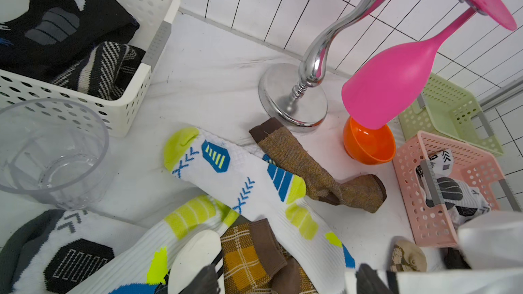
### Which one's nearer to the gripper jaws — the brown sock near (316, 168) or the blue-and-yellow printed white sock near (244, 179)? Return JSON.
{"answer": "blue-and-yellow printed white sock"}

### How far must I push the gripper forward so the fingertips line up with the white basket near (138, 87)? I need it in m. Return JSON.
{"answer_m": 0.184}

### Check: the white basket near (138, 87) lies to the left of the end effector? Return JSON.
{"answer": true}

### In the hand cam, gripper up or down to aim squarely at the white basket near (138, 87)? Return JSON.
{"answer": "up"}

